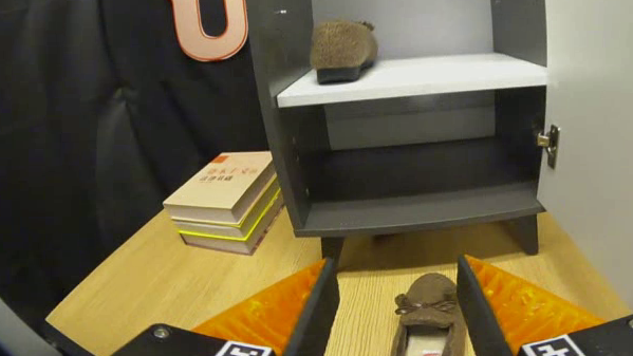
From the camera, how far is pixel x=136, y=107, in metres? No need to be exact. Around 0.27 metres.
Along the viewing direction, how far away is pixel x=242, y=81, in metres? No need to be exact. I'd estimate 0.25 metres.
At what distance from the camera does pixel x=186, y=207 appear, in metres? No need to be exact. 0.17 metres from the camera.
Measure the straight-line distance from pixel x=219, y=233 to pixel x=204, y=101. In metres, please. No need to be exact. 0.14 metres or so.
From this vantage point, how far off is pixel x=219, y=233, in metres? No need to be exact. I'd say 0.17 metres.
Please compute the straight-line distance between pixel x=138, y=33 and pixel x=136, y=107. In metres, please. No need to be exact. Estimated: 0.07 metres.
